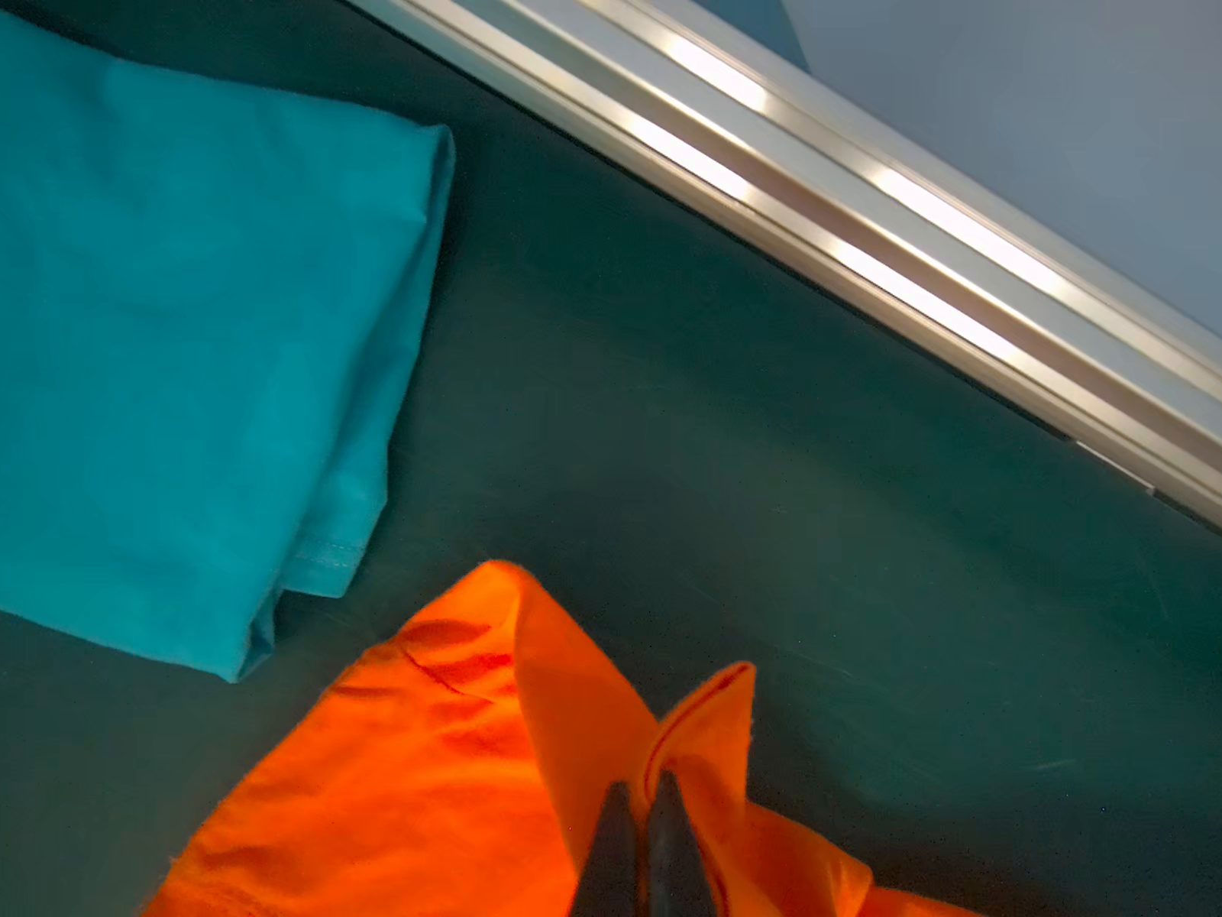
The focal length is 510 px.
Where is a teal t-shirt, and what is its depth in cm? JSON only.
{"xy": [175, 237], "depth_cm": 17.7}
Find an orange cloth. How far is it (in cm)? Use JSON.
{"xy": [425, 804], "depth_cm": 18.0}
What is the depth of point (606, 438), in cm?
21.8
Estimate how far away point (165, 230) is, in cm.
17.8
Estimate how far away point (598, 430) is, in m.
0.218
